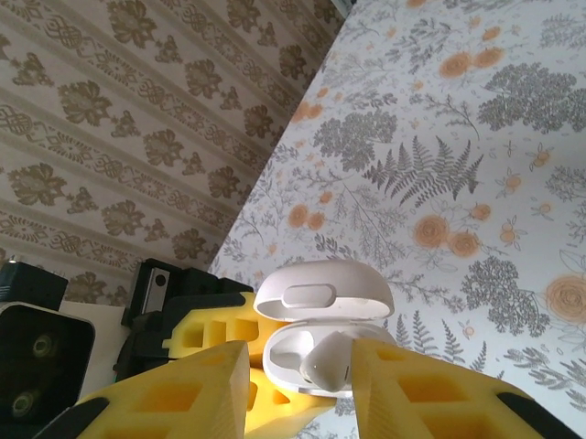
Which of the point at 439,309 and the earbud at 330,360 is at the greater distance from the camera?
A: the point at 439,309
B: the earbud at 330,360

A

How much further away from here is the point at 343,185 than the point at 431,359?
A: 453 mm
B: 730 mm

A

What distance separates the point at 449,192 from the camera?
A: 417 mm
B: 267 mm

A

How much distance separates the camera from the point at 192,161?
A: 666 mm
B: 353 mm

A

